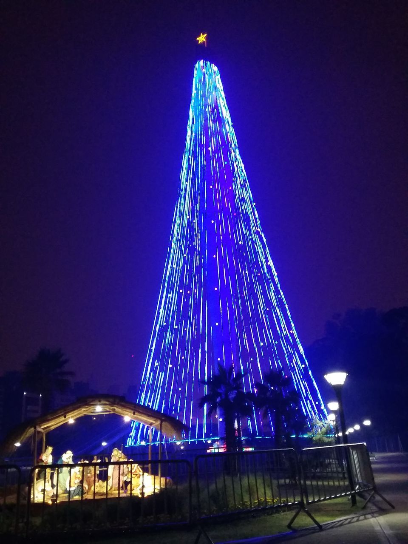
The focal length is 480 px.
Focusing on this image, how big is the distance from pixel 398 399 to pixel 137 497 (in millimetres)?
48480

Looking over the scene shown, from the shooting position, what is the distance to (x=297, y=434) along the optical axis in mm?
31781

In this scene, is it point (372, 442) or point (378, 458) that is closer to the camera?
point (378, 458)

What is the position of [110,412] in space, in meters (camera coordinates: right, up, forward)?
(-2.97, -4.48, 15.23)

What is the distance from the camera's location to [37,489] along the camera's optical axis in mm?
11406

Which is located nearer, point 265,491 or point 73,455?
point 265,491

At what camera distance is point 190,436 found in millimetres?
38406

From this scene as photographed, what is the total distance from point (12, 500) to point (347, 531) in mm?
6653

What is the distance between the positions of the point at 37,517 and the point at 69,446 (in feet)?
167

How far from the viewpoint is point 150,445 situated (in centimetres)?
1424

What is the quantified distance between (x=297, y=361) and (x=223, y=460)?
68.9 ft

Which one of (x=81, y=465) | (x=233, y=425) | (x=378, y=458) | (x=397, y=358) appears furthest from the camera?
(x=397, y=358)

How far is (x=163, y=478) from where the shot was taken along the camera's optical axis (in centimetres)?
1221

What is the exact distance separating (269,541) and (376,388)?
170 feet

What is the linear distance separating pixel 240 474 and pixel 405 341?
51.4 meters

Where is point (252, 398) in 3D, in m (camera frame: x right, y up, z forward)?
(3.08, -8.07, 30.53)

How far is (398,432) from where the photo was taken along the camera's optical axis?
1948 inches

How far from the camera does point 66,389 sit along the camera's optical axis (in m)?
32.7

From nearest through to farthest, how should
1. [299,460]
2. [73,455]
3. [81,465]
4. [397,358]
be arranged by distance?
[81,465] < [299,460] < [73,455] < [397,358]

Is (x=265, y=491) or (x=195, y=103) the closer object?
(x=265, y=491)

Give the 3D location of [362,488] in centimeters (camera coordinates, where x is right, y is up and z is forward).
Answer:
(317, -431, 955)

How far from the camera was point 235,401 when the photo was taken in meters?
29.6

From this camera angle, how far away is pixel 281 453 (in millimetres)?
9992
